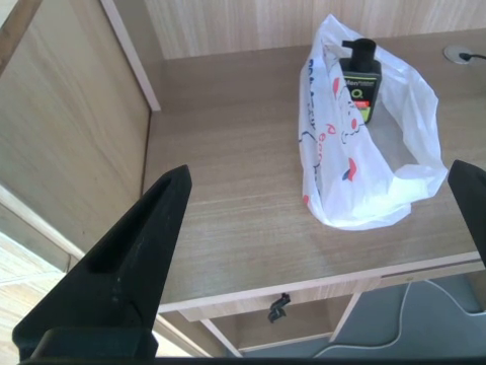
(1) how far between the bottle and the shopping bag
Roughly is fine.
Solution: 167mm
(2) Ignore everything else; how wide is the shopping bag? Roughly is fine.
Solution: 201mm
